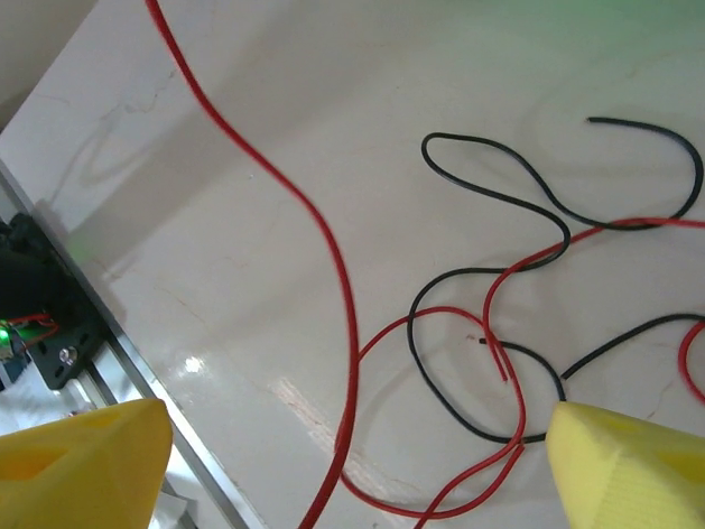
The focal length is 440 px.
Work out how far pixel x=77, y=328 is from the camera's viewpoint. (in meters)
Estimated at 0.367 meters.
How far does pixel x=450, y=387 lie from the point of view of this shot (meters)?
That's 0.248 meters.
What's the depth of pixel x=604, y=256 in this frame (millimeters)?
About 234 millimeters from the camera.
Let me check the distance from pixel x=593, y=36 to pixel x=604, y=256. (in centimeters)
Around 14.1 centimeters, point to point.
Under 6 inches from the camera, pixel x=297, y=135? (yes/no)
no
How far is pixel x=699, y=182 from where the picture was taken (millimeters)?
Estimated at 225 millimeters.
